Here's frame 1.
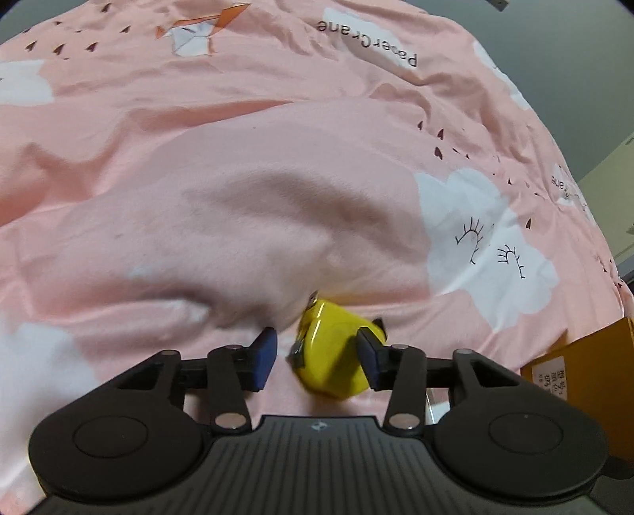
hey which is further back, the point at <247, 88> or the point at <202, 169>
the point at <247, 88>
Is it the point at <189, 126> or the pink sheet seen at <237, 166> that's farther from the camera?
the point at <189, 126>
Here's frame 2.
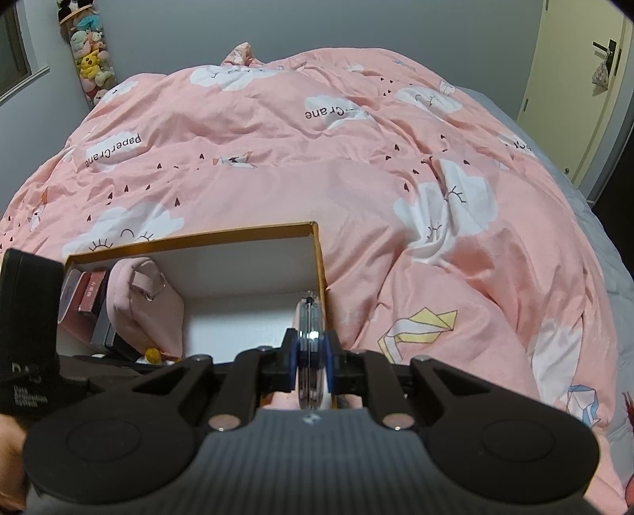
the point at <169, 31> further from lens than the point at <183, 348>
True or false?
true
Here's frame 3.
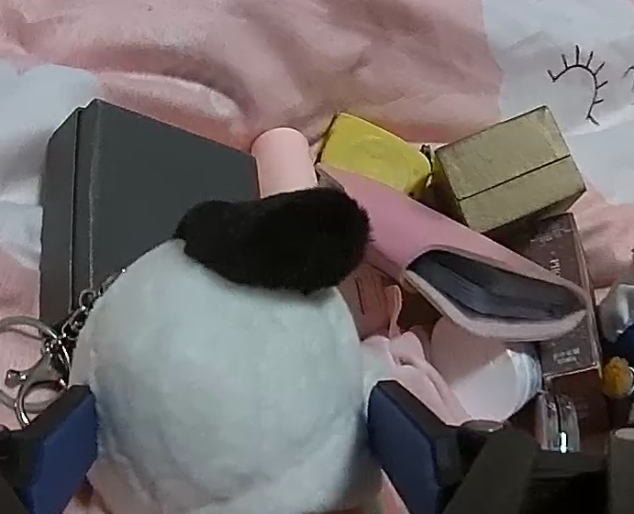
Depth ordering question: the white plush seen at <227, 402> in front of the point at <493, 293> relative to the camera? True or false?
true
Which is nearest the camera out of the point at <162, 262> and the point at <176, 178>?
the point at <162, 262>
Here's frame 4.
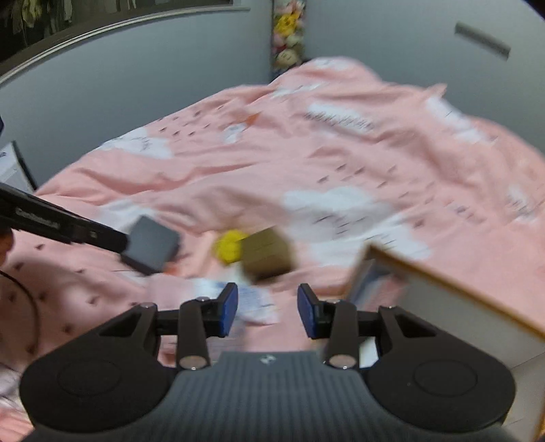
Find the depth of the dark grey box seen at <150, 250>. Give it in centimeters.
approx. 33.3 cm
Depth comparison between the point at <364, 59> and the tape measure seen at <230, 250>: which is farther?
the point at <364, 59>
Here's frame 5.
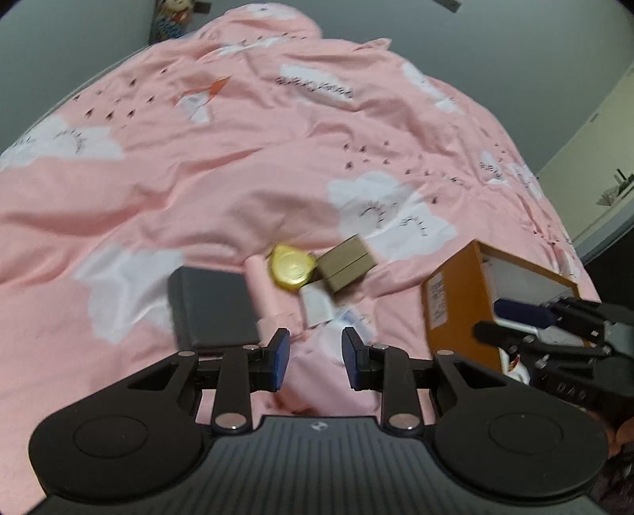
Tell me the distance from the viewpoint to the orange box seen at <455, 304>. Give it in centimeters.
approx. 32.8 cm
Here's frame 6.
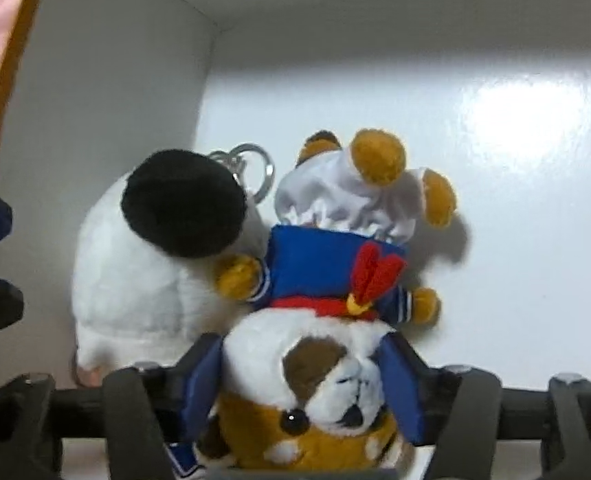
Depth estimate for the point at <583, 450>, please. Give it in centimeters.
approx. 6.2 cm
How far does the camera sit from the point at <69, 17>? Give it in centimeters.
approx. 17.0 cm
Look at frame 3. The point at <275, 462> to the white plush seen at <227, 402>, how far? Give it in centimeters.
approx. 1.7 cm
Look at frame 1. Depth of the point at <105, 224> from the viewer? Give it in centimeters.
approx. 10.0 cm
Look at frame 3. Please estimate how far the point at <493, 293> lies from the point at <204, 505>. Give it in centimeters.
approx. 12.5 cm
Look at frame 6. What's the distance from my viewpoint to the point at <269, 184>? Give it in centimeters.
approx. 22.2 cm
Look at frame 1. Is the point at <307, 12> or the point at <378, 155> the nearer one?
the point at <378, 155>
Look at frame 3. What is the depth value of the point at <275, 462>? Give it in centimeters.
approx. 13.7 cm
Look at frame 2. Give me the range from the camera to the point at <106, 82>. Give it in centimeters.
approx. 145.4 cm
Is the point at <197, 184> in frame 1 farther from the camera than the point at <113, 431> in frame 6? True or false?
true
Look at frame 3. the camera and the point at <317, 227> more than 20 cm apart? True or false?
false
